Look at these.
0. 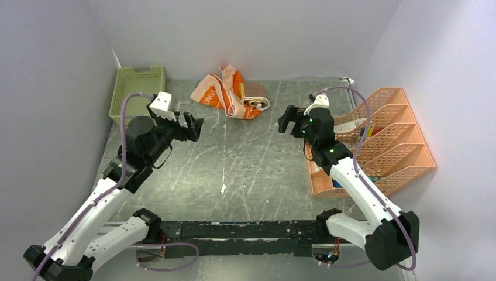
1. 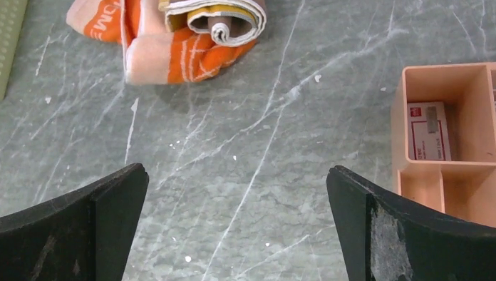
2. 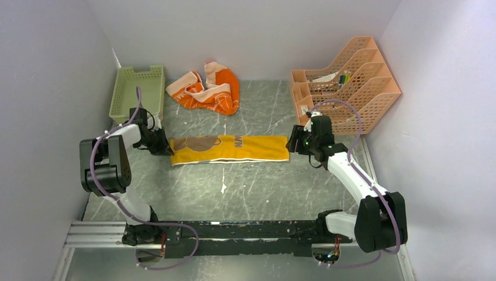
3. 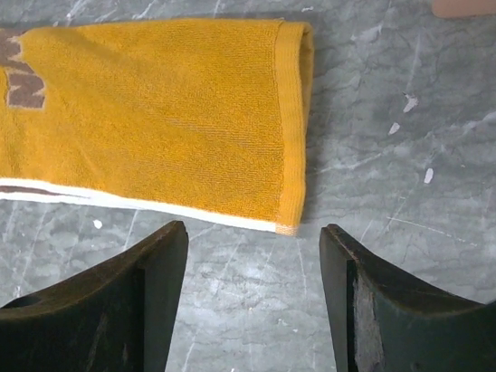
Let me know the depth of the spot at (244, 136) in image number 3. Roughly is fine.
235 mm

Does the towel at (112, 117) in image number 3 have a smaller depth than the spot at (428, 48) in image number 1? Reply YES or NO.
YES

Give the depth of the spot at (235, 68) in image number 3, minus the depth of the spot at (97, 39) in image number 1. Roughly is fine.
-269 mm

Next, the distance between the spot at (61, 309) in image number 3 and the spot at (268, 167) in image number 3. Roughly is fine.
172 mm

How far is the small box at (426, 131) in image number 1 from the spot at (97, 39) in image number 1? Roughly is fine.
490 mm

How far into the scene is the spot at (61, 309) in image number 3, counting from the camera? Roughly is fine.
69 mm

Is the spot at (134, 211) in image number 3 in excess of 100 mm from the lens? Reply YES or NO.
YES

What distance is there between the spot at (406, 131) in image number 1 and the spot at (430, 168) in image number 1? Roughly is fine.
35 mm

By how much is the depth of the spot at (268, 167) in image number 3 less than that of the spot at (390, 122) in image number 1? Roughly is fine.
106 mm

